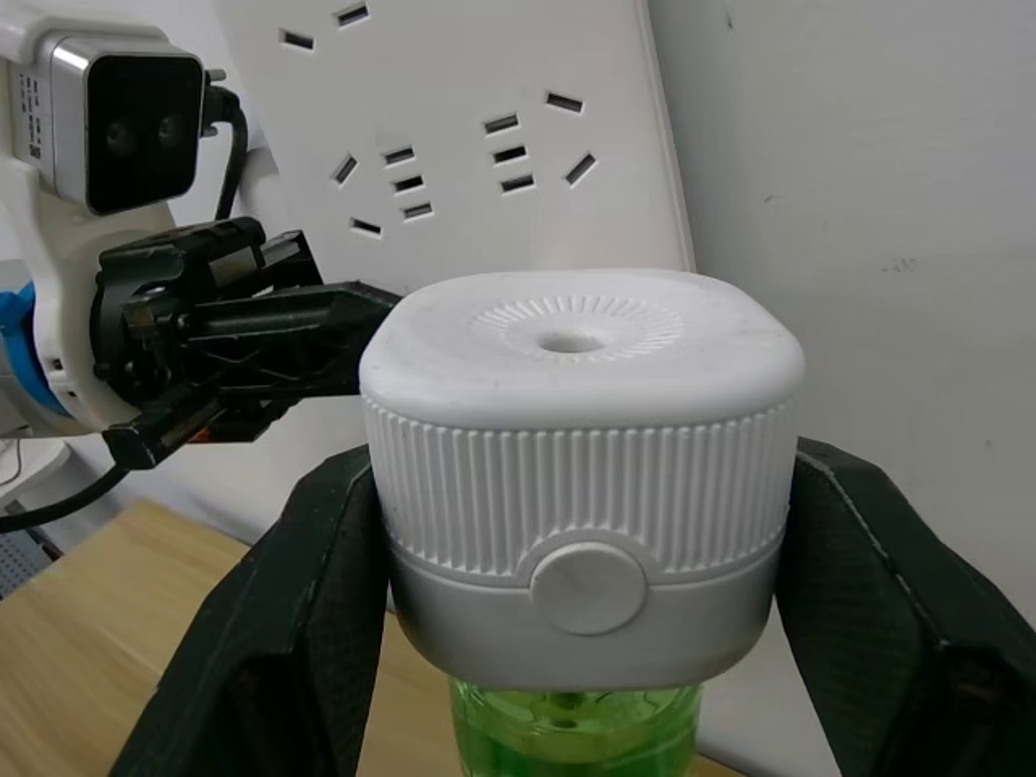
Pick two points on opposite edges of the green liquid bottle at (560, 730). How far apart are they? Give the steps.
Physical size ~ 3.8 cm
Edges: (456, 728), (695, 733)
Apparent size = sqrt((695 - 456)**2 + (733 - 728)**2) = 239 px
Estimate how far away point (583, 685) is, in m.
0.079
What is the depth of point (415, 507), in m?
0.075
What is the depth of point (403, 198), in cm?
14.5
